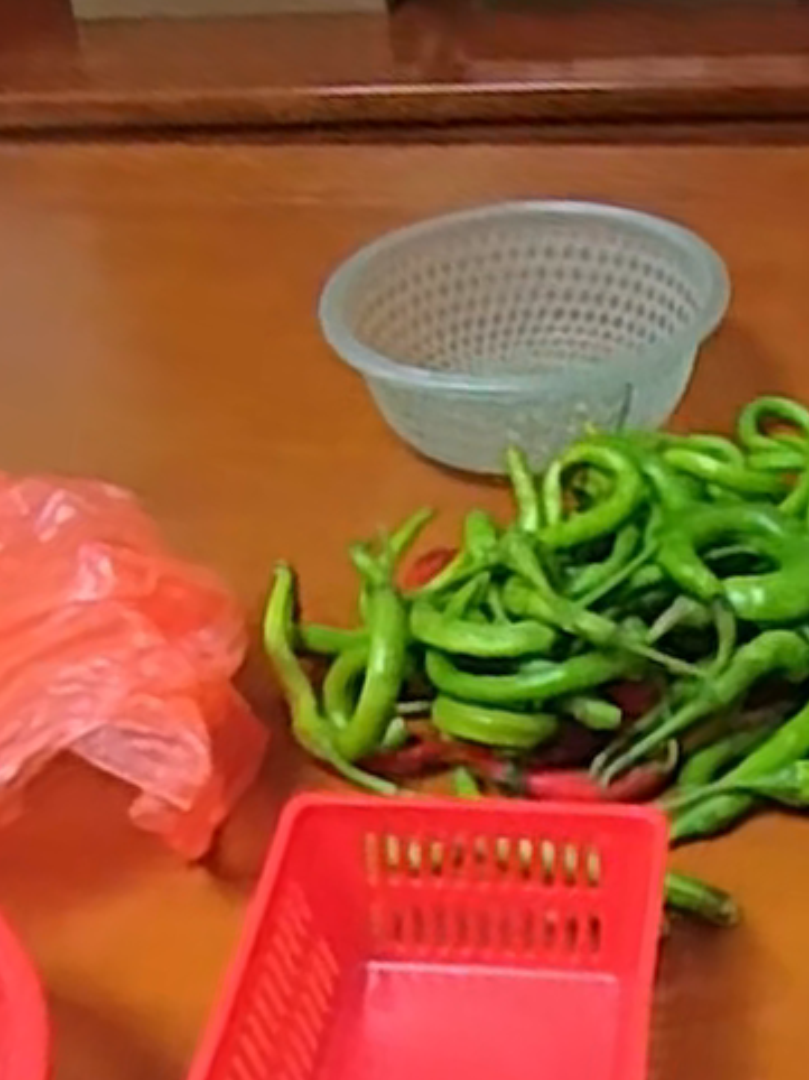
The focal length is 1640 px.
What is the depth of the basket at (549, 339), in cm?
76.4
